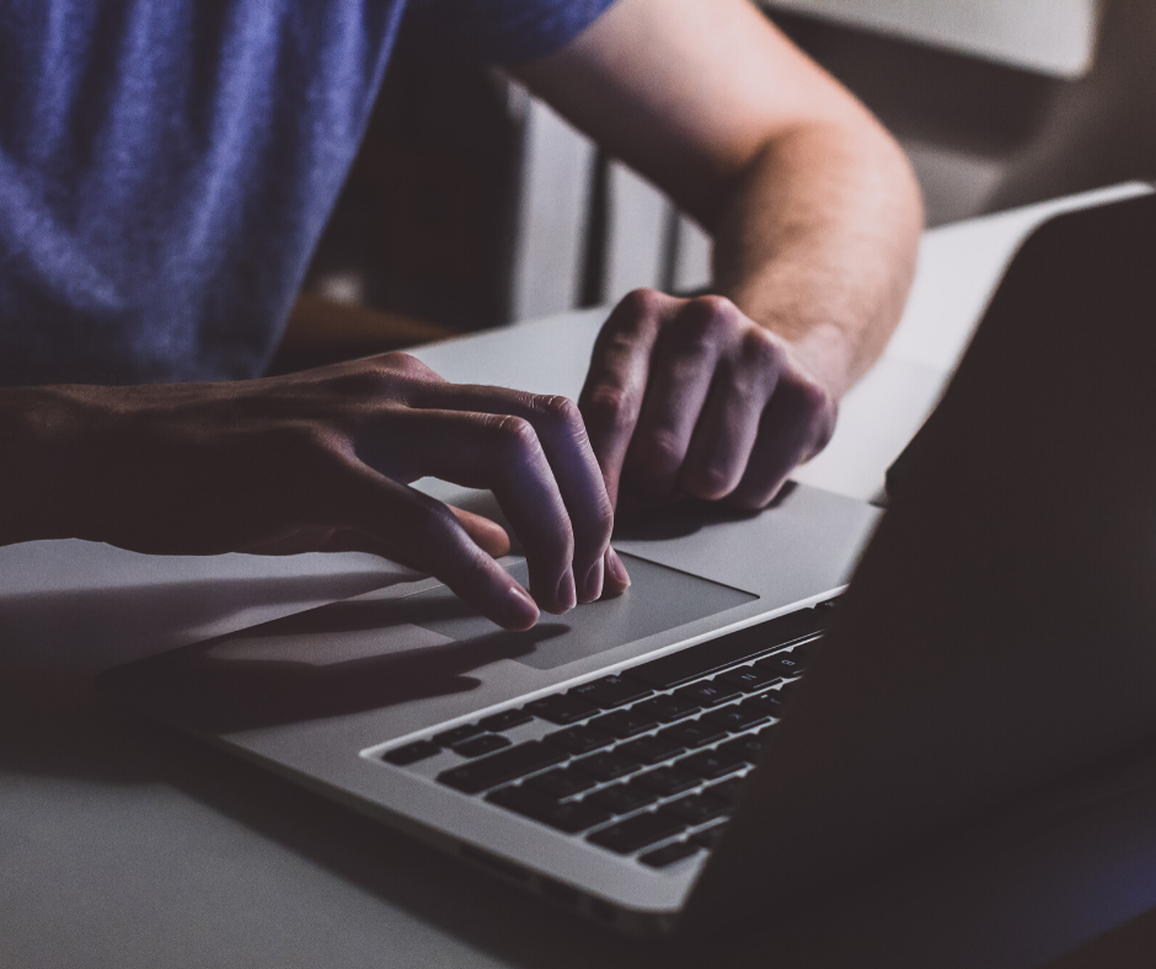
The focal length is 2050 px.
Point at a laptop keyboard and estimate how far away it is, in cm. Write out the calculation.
Pixel: (638, 744)
Endpoints: (391, 763), (827, 622)
Size in pixels = √((827 − 391)² + (763 − 622)²) = 458 px
True size ≈ 13.6 cm
Depth = focal length × true size / size in pixels = 2050 × 13.6 / 458 = 60.9 cm
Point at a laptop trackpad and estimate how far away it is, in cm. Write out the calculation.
Pixel: (589, 621)
Endpoints: (410, 621), (756, 597)
Size in pixels = √((756 − 410)² + (621 − 597)²) = 347 px
True size ≈ 12.2 cm
Depth = focal length × true size / size in pixels = 2050 × 12.2 / 347 = 72.1 cm
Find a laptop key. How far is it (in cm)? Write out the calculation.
Pixel: (728, 648)
Endpoints: (630, 678), (829, 616)
Size in pixels = √((829 − 630)² + (678 − 616)²) = 208 px
True size ≈ 6.9 cm
Depth = focal length × true size / size in pixels = 2050 × 6.9 / 208 = 68.0 cm
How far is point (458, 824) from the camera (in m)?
0.578
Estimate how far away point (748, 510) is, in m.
0.852
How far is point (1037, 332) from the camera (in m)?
0.497
